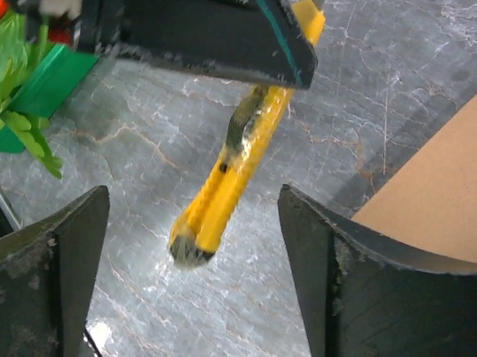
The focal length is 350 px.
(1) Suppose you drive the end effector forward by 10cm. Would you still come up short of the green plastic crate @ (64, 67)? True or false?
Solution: True
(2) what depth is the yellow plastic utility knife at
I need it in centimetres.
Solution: About 14.8cm from the camera.
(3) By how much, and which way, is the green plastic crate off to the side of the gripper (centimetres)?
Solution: 13.5cm left, approximately.
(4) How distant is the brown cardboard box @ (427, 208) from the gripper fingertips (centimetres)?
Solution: Around 18.0cm to the brown cardboard box.
